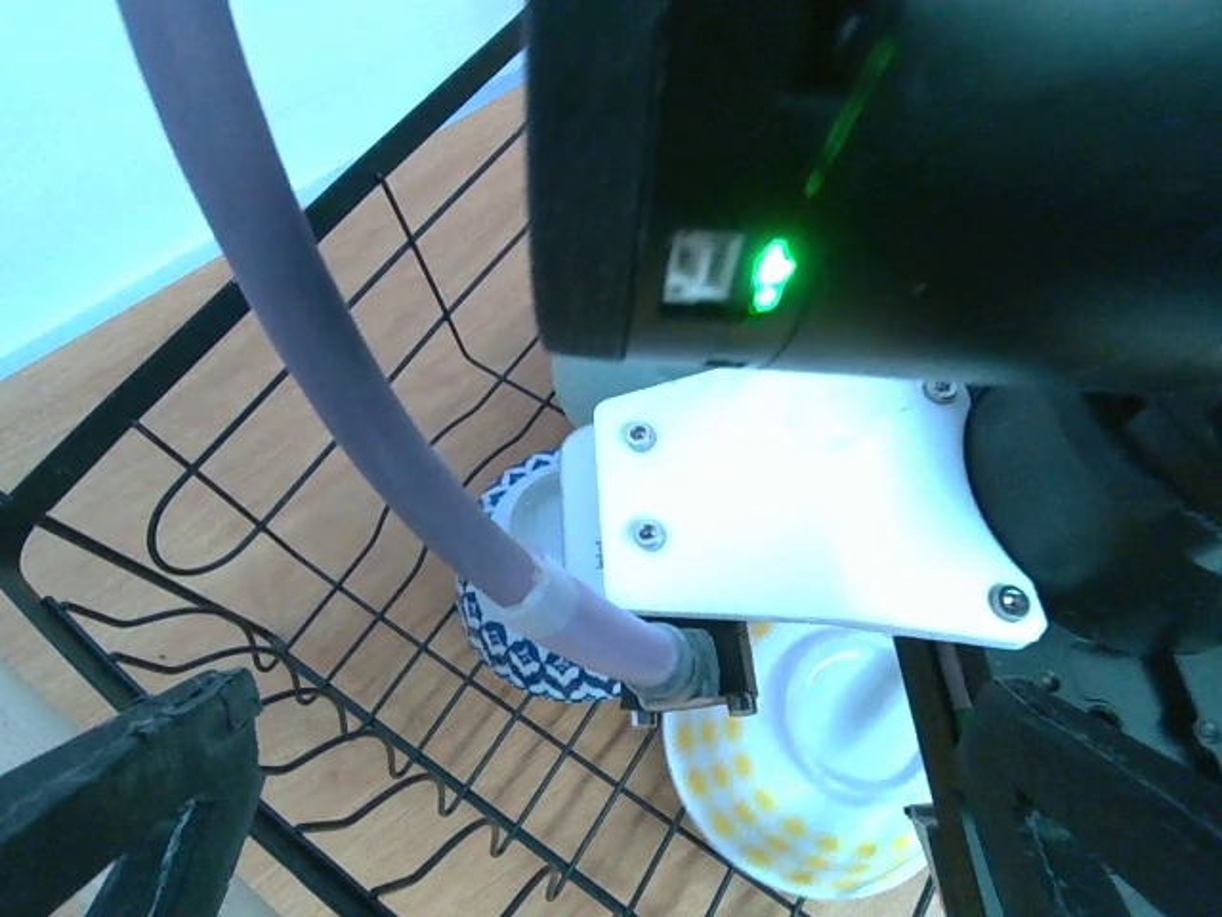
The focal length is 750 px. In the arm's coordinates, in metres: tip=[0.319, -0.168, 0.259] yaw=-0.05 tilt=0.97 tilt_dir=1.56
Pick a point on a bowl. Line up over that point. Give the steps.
Bowl: at (799, 788)
Where the gripper would land: (645, 829)
Gap right in the image ≈ 0.054 m
Gap up in the image ≈ 0.010 m
Image right, in the arm's axes = (cos(yaw), sin(yaw)) = (cos(-0.05), sin(-0.05)) = (0.999, -0.050)
Image up, in the arm's axes = (-sin(yaw), cos(yaw)) = (0.050, 0.999)
Move = gap right × image right + gap up × image up = 0.054 × (0.999, -0.050) + 0.010 × (0.050, 0.999) = (0.054, 0.007) m
Goal = tip + move = (0.319, -0.168) + (0.054, 0.007) = (0.373, -0.161) m
Distance to move = √(0.054² + 0.007²) = 0.054 m
Lined up before moving (within 0.02 m)? 0.054 ≥ 0.02, so no
